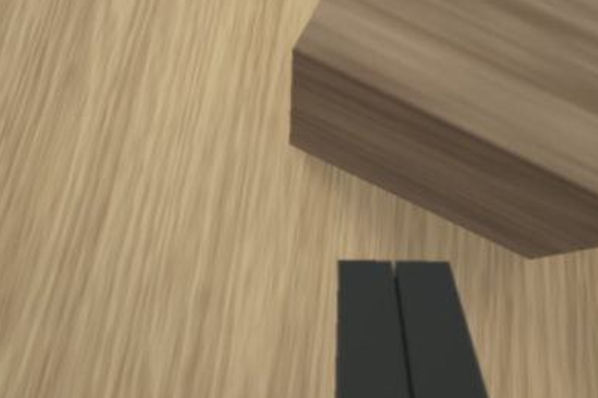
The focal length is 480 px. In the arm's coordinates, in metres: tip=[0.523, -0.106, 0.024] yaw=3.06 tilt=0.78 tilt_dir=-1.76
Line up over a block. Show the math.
Block: pixel (500, 85)
Where the gripper would land if lowered vertically: (349, 290)
Error right in the image ≈ 0.025 m
Error up in the image ≈ 0.042 m
Image right, in the arm's axes = (cos(yaw), sin(yaw)) = (cos(3.06), sin(3.06)) = (-0.997, 0.082)
Image up, in the arm's axes = (-sin(yaw), cos(yaw)) = (-0.082, -0.997)
Move = error right × image right + error up × image up = 0.025 × (-0.997, 0.082) + 0.042 × (-0.082, -0.997) = (-0.028, -0.040) m
Goal = tip + move = (0.523, -0.106) + (-0.028, -0.040) = (0.495, -0.146) m
Length of the move = √((-0.028)² + (-0.040)²) = 0.049 m
Lined up already (within 0.02 m)? 0.049 ≥ 0.02, so no
